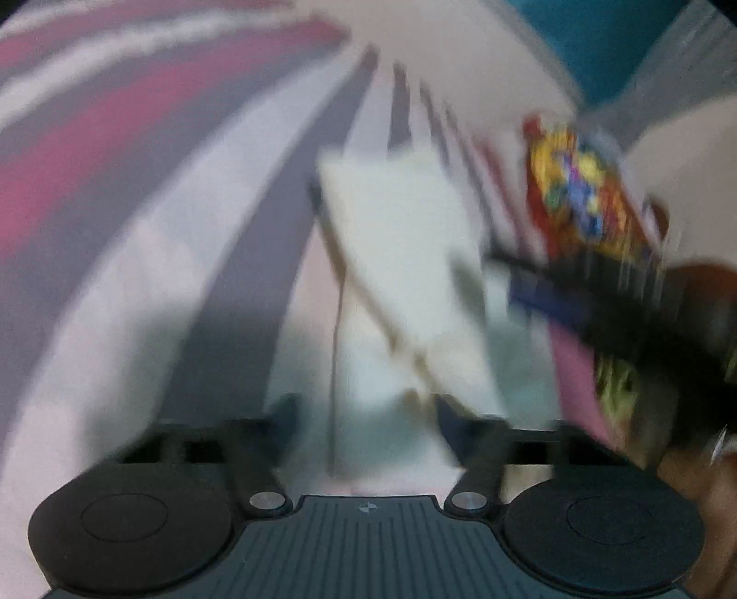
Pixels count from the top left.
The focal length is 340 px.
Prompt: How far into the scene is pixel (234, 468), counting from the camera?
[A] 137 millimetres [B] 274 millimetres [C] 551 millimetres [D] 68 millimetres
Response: [D]

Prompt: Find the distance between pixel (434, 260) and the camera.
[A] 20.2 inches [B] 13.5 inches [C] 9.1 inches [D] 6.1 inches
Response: [C]

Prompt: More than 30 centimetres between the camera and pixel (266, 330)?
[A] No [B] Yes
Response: [A]

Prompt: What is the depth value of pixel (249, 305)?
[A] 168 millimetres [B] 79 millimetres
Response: [A]

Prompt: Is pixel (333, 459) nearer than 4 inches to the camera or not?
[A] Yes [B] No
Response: [B]

